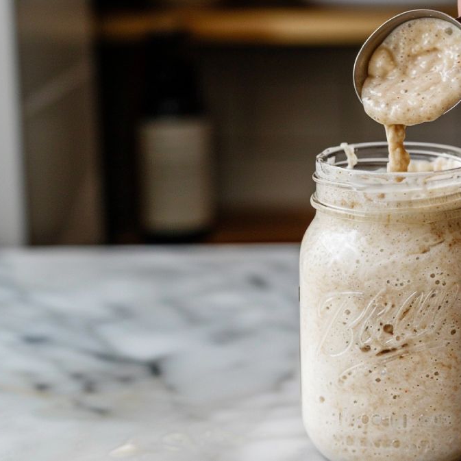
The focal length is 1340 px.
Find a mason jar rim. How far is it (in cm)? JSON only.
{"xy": [397, 184], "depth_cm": 76.2}
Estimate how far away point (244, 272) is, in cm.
109.7
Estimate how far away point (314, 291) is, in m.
0.774
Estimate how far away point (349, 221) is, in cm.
77.2
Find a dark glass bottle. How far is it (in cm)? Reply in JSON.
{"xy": [174, 147], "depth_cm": 157.4}
